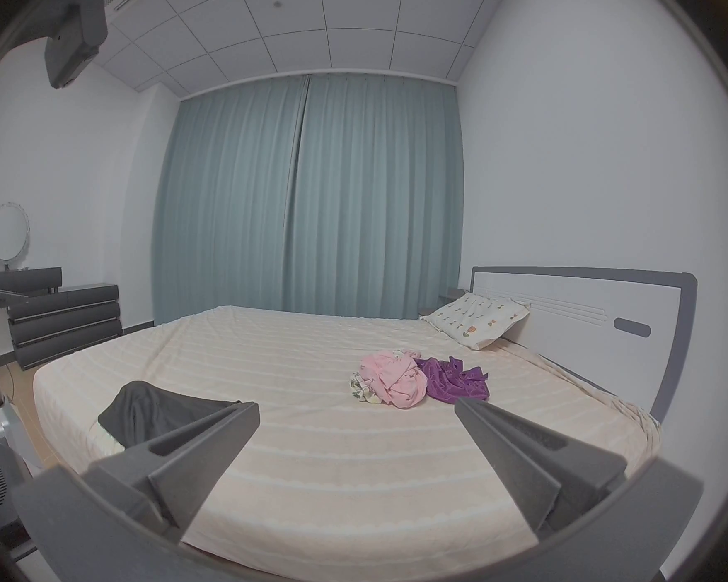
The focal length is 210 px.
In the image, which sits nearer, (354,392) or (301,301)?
(354,392)

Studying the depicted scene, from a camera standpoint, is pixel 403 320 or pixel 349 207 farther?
pixel 349 207

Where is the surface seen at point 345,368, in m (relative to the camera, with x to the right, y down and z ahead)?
(-0.067, 0.283, 0.759)

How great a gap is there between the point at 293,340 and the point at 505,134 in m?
1.931

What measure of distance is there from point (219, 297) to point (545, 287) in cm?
256.3

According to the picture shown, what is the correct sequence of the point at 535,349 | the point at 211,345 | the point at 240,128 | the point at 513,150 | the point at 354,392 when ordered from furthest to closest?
1. the point at 240,128
2. the point at 513,150
3. the point at 535,349
4. the point at 211,345
5. the point at 354,392

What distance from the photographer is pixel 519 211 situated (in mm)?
1135

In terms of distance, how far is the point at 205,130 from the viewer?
1.693 m

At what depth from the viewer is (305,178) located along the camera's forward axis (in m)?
1.817

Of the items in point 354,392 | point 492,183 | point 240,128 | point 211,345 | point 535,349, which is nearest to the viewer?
point 354,392

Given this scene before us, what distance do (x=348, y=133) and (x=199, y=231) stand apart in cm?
178.3

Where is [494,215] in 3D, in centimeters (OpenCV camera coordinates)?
(96.4, -55.7, 140.1)

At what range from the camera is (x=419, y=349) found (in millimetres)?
993

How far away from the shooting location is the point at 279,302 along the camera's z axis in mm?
1908

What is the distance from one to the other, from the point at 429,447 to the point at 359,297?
5.193 feet

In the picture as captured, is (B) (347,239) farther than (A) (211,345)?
Yes

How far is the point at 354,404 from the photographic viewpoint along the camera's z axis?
1.764ft

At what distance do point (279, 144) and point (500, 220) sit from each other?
6.731 ft

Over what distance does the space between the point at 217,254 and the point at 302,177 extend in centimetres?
112.5

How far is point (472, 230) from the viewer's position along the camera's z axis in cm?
172.2

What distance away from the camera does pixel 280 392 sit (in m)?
0.553

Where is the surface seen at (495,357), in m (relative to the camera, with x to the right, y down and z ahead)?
(0.623, 0.308, 0.903)

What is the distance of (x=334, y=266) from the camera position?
6.239 ft
